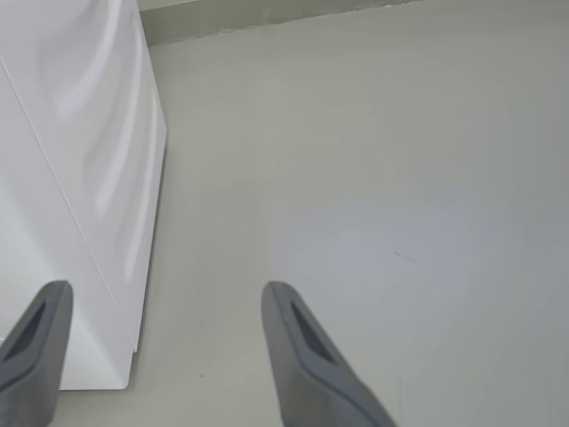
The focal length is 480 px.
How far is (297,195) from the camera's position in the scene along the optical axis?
574mm

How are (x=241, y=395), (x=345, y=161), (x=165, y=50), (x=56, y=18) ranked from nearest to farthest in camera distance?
(x=56, y=18)
(x=241, y=395)
(x=345, y=161)
(x=165, y=50)

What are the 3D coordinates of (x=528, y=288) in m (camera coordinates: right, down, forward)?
(0.206, 0.065, 0.477)

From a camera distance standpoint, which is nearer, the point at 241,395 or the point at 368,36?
the point at 241,395

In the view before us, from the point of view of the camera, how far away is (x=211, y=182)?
23.69 inches

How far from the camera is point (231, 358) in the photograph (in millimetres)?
435

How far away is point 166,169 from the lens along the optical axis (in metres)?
0.624

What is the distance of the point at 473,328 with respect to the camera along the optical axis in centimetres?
45.2

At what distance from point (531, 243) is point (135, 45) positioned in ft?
1.454

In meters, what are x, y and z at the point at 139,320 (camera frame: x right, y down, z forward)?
(-0.136, 0.105, 0.445)

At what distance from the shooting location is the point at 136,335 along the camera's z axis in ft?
1.401

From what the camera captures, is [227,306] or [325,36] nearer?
[227,306]

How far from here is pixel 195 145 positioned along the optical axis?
65.6 cm

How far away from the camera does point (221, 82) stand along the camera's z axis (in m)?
0.764

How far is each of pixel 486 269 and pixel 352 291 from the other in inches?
4.70

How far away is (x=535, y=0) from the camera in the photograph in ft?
2.754

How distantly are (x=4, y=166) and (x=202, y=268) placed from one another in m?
0.306

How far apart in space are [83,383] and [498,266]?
0.391 meters

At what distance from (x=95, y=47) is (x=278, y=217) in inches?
10.78

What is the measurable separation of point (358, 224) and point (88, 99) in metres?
0.312

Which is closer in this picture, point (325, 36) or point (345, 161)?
point (345, 161)

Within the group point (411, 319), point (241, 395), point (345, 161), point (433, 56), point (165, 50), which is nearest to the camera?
point (241, 395)

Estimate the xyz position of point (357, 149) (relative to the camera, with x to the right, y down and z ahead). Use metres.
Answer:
(0.086, -0.078, 0.625)
